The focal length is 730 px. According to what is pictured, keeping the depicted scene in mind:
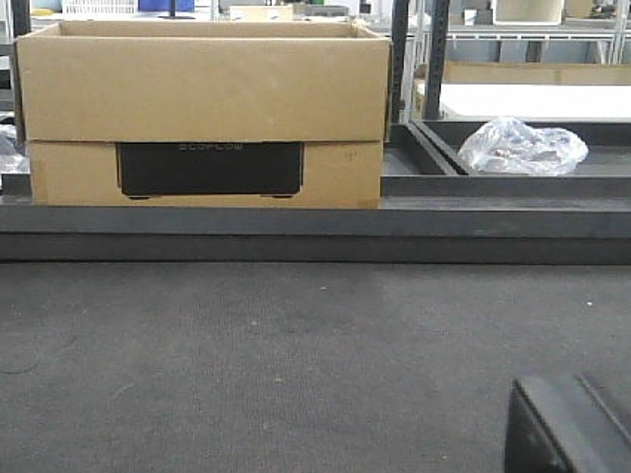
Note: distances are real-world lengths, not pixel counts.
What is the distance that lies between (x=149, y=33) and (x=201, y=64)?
24.5 centimetres

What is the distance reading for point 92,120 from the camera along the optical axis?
89.0cm

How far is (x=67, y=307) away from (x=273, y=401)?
0.293m

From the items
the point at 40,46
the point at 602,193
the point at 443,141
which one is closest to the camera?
the point at 40,46

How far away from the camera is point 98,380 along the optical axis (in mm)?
695

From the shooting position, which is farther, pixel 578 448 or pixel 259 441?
pixel 259 441

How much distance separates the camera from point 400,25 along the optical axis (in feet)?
6.077

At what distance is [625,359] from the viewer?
79.7 centimetres

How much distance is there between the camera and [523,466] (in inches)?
3.82

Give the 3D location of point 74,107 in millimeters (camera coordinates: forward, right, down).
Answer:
(880, -294, -159)

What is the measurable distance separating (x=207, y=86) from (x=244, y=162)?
0.362 feet

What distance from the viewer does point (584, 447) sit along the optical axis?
0.295ft

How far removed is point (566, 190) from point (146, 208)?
2.445 ft

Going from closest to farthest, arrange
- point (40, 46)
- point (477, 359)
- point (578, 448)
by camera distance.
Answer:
point (578, 448)
point (477, 359)
point (40, 46)

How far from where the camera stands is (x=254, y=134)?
0.928 m

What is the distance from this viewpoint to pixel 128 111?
89.2 cm

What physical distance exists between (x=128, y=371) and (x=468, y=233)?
0.487 meters

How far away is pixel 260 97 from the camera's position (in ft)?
2.992

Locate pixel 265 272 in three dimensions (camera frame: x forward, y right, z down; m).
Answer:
(0.945, -0.064, 0.047)

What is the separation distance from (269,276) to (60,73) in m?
0.359

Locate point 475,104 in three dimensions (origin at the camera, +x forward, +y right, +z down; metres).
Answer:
(2.264, 0.481, -0.397)

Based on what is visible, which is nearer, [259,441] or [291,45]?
[259,441]
